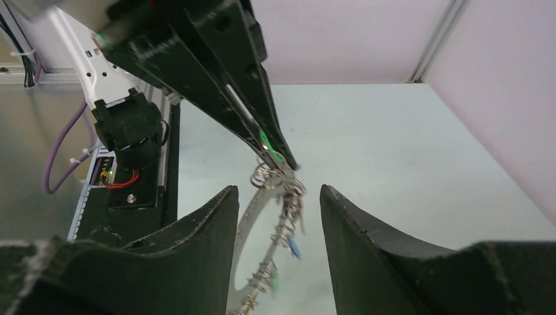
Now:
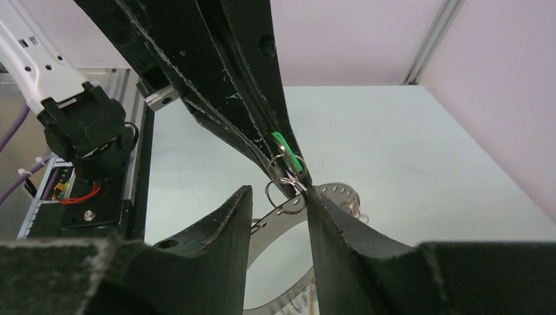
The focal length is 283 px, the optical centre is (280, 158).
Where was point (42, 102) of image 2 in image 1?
[95, 102]
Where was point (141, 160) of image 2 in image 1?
[171, 153]
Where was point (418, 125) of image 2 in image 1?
[421, 122]
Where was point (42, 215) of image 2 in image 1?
[93, 197]
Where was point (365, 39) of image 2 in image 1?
[373, 41]
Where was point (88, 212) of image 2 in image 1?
[131, 195]
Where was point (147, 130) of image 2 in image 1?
[174, 126]
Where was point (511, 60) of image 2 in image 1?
[510, 62]
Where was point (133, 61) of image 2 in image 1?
moved
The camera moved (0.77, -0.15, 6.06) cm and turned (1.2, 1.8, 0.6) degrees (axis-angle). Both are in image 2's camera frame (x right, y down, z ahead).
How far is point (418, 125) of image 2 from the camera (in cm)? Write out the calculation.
In image 1: (421, 122)
Lens distortion: small
Corrected for the turn = (421, 122) rotated by (-1.2, -1.8, -0.6) degrees = (409, 127)
Shift in x = 409 − 418 = -9 px, too small to triangulate
Depth by eye ≈ 66.1 cm
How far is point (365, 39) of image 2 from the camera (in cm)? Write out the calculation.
In image 1: (373, 41)
Lens distortion: small
Corrected for the turn = (373, 41) rotated by (-1.2, -1.8, -0.6) degrees = (361, 48)
Shift in y = 48 − 39 = 9 px, too small to triangulate
Depth by eye ≈ 72.4 cm
